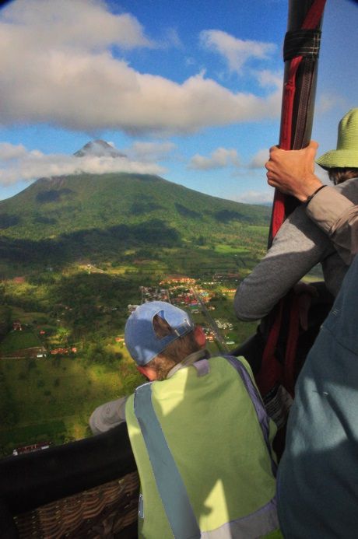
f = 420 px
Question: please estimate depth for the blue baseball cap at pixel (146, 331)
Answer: 124.2 cm

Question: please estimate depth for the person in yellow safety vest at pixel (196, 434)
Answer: 102.4 cm

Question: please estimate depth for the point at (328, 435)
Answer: 67.7 cm

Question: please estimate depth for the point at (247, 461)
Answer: 106.0 cm

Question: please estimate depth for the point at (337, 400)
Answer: 66.7 cm

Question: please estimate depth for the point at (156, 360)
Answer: 123.3 cm

